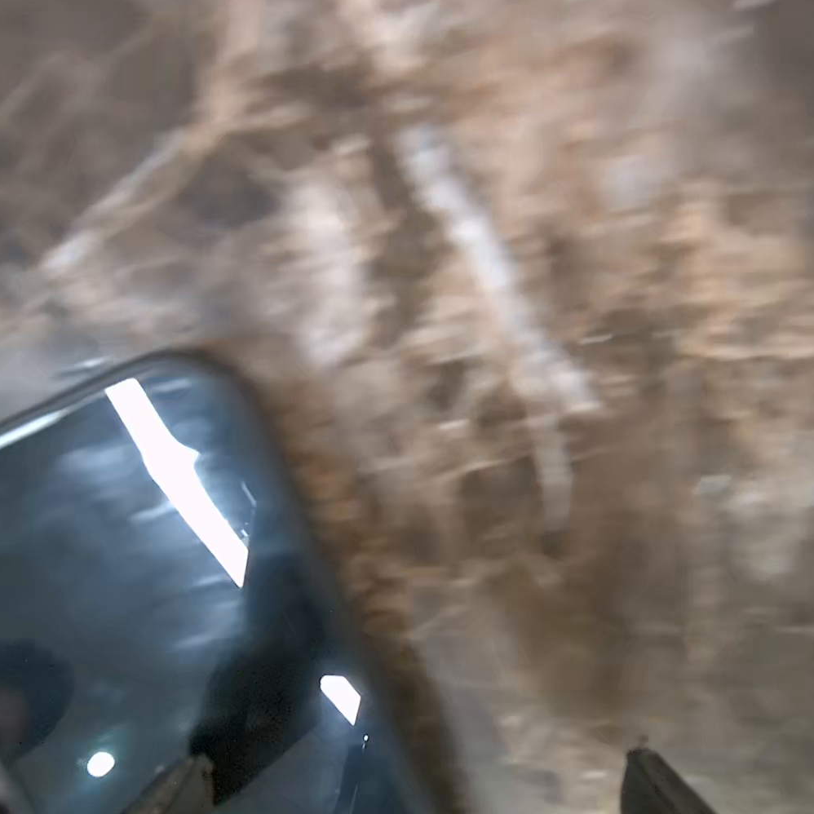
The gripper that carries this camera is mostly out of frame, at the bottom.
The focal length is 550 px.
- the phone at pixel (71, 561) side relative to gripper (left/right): Left
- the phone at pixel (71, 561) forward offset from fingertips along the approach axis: 15mm
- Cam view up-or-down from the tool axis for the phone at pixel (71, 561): Up
